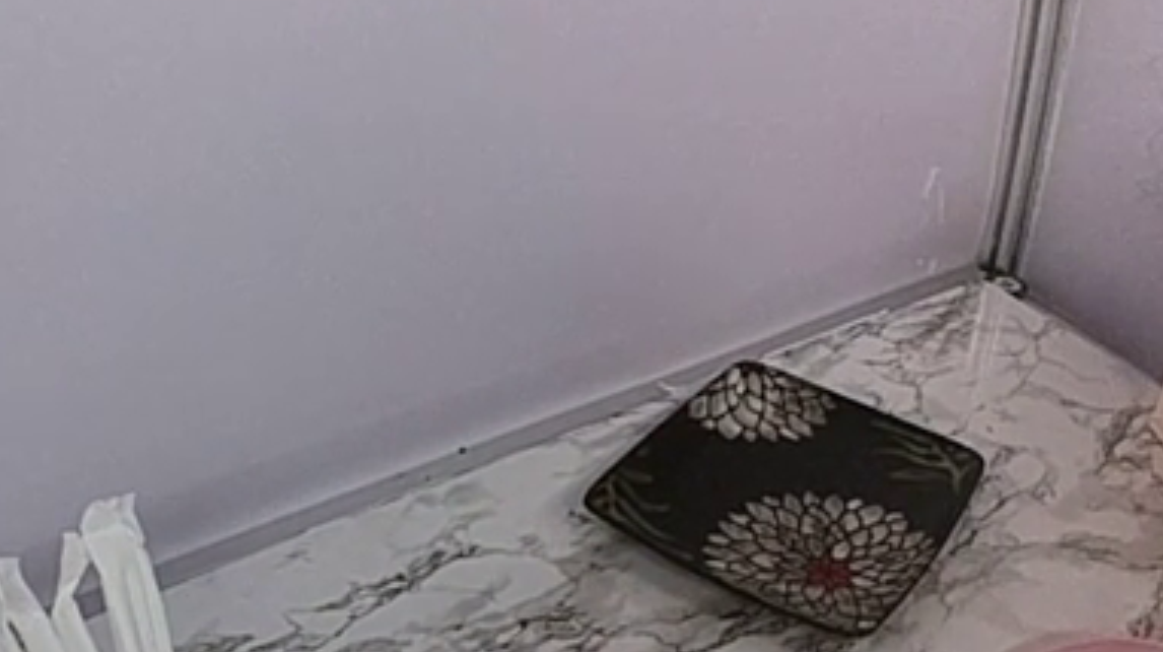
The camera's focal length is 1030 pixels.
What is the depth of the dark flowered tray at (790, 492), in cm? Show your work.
Real size ≈ 19.3 cm
Opposite edges: (649, 434), (935, 555)
Size in the image = √((935 - 649)² + (555 - 434)²) = 311 px
Distance from the camera = focal length × real size / size in the image = 1030 × 19.3 / 311 = 63.9 cm
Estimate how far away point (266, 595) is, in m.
0.581
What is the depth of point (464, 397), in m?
0.679
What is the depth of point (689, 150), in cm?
66.3
